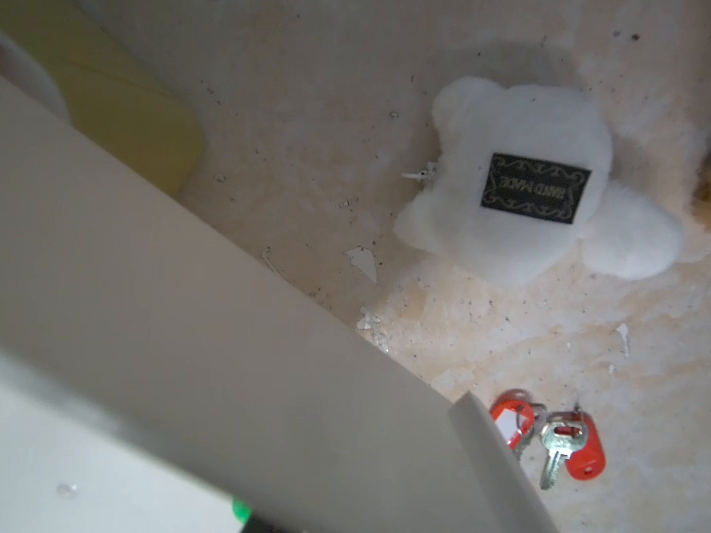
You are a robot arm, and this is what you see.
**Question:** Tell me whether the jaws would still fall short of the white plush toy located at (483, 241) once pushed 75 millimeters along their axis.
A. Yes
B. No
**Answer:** B

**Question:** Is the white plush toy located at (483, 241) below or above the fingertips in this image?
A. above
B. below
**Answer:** A

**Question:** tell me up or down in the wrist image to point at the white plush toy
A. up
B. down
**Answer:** A

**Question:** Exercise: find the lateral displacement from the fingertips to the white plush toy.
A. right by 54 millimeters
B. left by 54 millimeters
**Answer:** A

